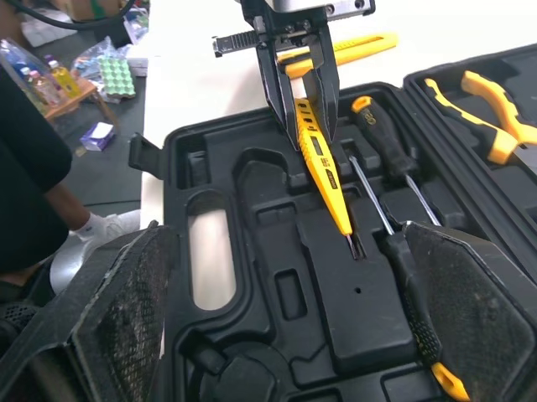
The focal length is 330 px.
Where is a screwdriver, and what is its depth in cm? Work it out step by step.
Location: (312, 142)
Endpoints: (315, 183), (337, 175)
Size in the image = sqrt((337 - 315)**2 + (183 - 175)**2) = 23 px
Actual size ~ 1.6 cm
Distance = focal length * actual size / size in the image = 330 * 1.6 / 23 = 23.0 cm
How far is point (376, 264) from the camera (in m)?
0.18
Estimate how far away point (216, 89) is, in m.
0.34
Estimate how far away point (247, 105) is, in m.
0.31
